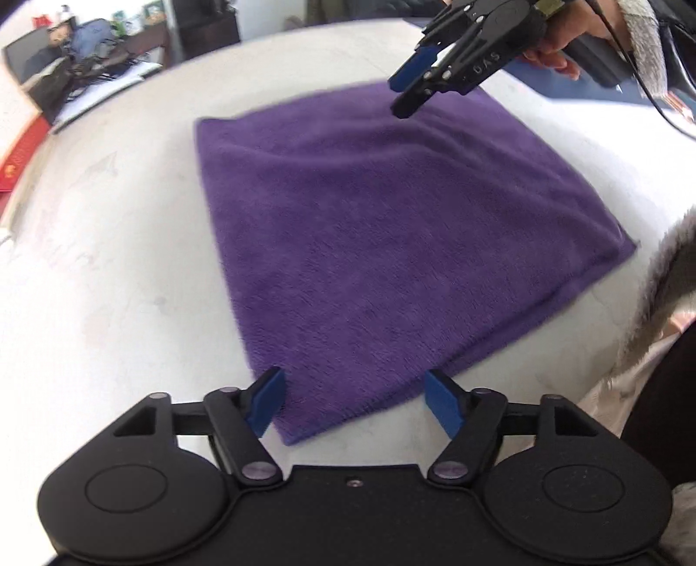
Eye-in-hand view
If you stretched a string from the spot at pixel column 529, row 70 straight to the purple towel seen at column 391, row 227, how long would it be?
about 466 mm
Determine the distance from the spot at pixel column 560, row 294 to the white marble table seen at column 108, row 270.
about 341 mm
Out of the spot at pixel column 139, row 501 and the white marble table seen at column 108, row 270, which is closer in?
the spot at pixel column 139, row 501
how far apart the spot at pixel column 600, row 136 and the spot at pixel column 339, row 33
about 464 mm
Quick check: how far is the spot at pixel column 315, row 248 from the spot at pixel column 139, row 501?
about 177 mm
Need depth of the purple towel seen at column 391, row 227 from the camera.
about 212 mm
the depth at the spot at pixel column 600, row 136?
about 307 mm
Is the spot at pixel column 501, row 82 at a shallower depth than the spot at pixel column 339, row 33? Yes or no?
yes
